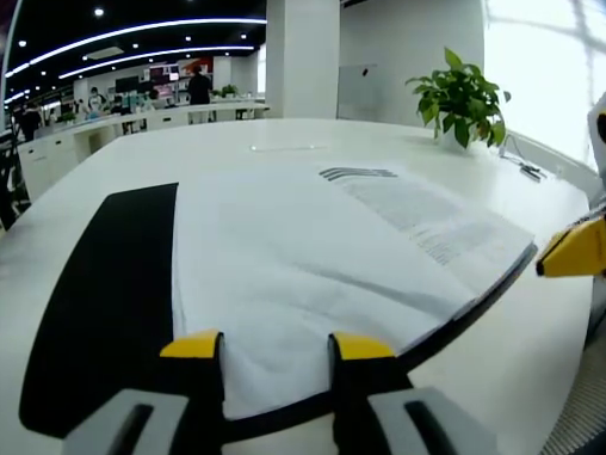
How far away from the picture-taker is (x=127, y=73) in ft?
14.657

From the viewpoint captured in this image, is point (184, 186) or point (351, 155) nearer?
point (184, 186)

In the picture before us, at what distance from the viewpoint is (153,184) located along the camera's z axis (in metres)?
0.311

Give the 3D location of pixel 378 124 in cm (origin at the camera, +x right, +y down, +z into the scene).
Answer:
(39.1, -50.9, 115.3)

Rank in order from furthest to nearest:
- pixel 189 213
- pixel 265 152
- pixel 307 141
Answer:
pixel 307 141 → pixel 265 152 → pixel 189 213

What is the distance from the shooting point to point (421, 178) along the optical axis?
36.4cm

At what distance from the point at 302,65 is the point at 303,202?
9.318ft

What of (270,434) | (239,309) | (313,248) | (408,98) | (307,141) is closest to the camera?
(270,434)

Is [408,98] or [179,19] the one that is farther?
[179,19]

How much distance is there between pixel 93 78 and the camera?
4.005m

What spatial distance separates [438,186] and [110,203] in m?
0.458

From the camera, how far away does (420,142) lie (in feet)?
2.545

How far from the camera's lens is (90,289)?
131 millimetres

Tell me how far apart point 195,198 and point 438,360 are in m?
0.276

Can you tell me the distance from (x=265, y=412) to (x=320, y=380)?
3.0 centimetres

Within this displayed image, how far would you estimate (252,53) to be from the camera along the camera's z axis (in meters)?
5.615

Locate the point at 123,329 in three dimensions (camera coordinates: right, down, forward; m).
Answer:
(-0.105, 0.062, 0.113)

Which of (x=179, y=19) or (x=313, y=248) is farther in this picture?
(x=179, y=19)

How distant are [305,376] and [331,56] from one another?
3.235 m

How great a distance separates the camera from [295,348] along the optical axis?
0.385 feet

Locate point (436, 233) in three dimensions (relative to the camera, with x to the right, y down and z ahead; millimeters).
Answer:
(126, 6, 214)

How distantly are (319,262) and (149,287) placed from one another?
121 millimetres

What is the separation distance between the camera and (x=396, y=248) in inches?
7.54
